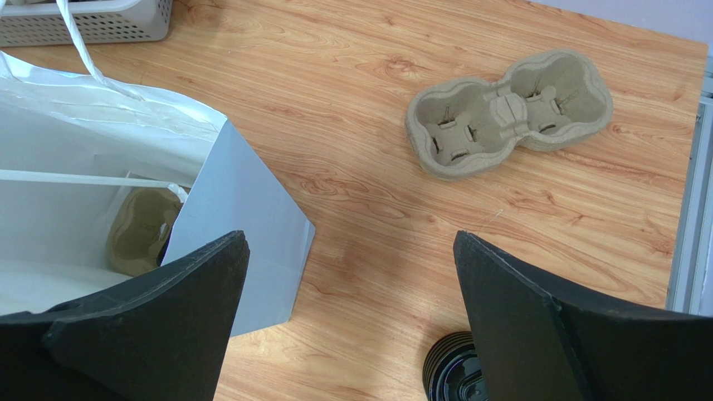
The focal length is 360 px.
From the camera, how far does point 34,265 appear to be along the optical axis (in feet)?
0.988

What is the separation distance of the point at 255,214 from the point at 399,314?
0.770 feet

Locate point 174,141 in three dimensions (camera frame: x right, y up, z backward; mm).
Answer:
(-124, 40, -250)

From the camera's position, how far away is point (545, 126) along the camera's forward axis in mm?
412

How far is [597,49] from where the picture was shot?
461mm

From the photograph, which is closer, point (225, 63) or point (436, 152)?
point (436, 152)

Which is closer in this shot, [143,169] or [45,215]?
[45,215]

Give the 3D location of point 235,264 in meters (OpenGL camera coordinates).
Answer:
(-0.044, -0.025, -0.135)

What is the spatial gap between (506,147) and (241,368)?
0.368m

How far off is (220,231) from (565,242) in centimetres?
38.1

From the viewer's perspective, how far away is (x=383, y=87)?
46.6cm

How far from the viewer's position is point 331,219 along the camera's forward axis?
0.426 meters

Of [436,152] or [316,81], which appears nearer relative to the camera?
[436,152]

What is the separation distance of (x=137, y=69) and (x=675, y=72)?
70.6 cm

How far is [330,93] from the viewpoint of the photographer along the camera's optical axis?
46.9cm

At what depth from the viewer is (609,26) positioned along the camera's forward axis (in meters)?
0.469

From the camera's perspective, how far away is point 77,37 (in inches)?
6.02
